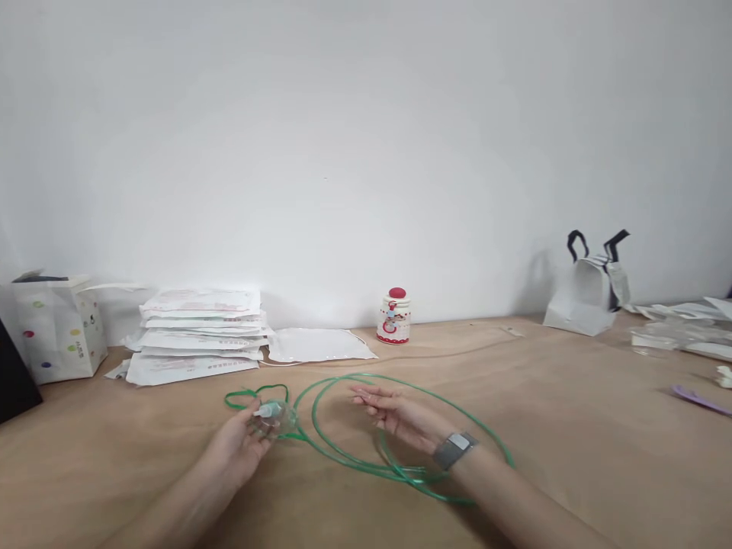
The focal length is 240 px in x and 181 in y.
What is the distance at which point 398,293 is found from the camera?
0.650 meters

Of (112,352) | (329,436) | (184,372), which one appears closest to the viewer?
(329,436)

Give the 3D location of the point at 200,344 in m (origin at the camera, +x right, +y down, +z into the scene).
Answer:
(-0.314, 0.182, 0.393)

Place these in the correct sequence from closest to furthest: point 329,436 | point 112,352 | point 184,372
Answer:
point 329,436, point 184,372, point 112,352

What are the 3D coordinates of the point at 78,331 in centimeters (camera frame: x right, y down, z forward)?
(-53.1, 14.5, 31.2)

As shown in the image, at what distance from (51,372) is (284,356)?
1.481 ft

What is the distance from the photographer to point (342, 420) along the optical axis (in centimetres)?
38.0

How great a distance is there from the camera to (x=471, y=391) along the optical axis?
0.528 meters

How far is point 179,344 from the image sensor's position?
0.369 m

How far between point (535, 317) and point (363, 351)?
648 millimetres

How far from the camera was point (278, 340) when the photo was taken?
551 mm

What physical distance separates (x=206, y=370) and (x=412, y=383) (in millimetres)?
406

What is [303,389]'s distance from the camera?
1.397 feet

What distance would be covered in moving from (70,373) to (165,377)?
193mm

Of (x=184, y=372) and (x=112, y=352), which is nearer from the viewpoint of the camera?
(x=184, y=372)

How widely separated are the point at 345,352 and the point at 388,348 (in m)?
0.117

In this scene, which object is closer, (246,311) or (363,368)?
(246,311)

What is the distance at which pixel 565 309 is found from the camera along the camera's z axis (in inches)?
34.40

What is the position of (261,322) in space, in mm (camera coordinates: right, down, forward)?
(-223, 140, 482)

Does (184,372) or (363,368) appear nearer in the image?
(184,372)

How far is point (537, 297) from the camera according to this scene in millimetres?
1000

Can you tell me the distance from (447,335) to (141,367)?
0.741 metres

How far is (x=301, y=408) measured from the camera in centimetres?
38.4
